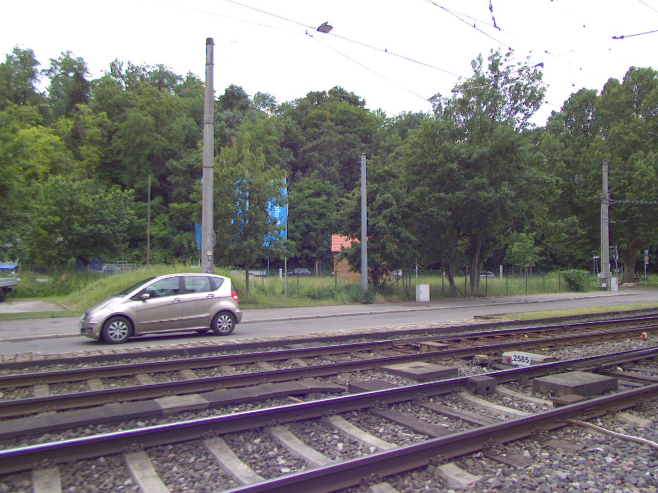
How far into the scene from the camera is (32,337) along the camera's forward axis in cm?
1109

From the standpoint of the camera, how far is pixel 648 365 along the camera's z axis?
25.2ft

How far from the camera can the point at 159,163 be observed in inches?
2676

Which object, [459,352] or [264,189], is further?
[264,189]

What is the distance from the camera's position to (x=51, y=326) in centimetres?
1340

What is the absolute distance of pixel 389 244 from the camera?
84.2ft

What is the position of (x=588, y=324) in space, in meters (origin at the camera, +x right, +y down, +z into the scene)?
(7.10, 2.08, 13.25)

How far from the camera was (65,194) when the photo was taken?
33169 millimetres

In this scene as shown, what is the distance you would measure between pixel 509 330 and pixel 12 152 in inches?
659

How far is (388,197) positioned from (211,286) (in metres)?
16.0

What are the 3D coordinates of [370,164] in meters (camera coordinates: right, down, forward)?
(2.39, -4.58, 27.66)

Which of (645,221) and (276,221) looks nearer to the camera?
(276,221)

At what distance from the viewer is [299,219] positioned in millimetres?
62254

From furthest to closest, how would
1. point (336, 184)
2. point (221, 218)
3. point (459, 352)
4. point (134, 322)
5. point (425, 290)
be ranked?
point (336, 184), point (425, 290), point (221, 218), point (134, 322), point (459, 352)

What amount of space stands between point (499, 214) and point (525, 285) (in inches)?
431

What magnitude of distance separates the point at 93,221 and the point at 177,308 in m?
26.4

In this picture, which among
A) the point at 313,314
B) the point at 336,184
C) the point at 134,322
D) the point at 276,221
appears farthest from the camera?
the point at 336,184

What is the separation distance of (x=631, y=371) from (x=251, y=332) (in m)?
7.47

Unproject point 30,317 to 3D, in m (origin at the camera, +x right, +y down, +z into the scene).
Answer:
(-9.59, 2.19, 14.80)

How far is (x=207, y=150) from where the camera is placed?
66.0 ft

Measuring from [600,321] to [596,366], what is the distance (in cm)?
764

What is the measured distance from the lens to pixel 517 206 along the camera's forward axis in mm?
25941
